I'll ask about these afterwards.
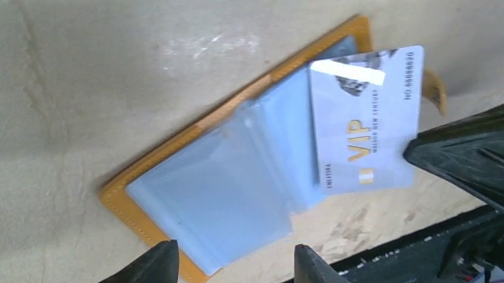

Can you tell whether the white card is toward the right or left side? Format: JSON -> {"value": "right"}
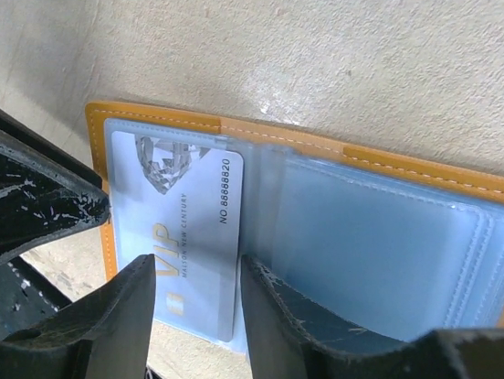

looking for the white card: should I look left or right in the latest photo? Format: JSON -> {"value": "left"}
